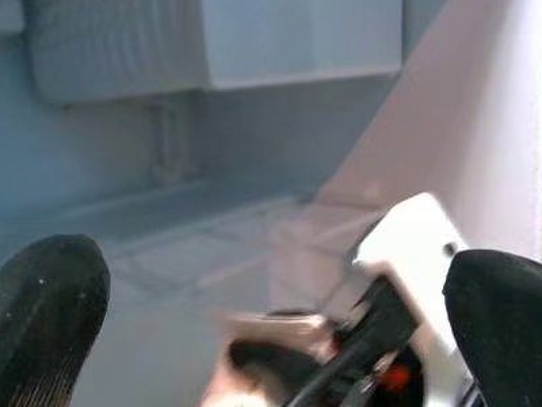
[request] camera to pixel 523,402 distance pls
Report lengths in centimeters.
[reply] 8.0
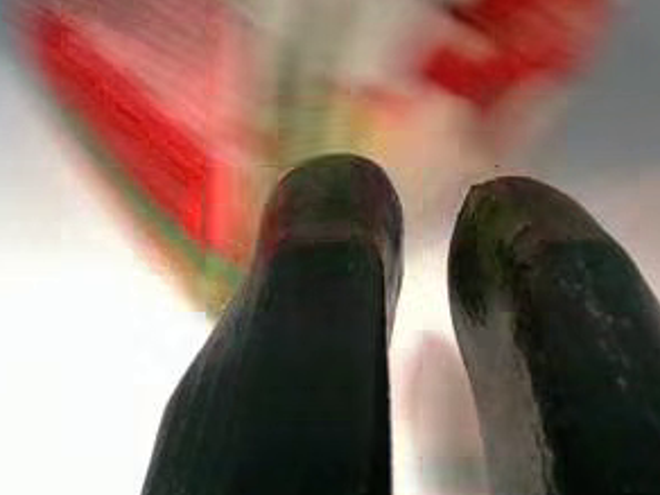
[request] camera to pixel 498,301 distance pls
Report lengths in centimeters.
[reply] 7.9
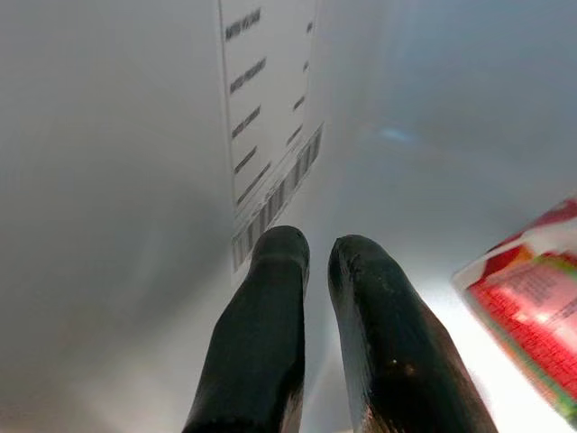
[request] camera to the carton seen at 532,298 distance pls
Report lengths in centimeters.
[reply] 15.3
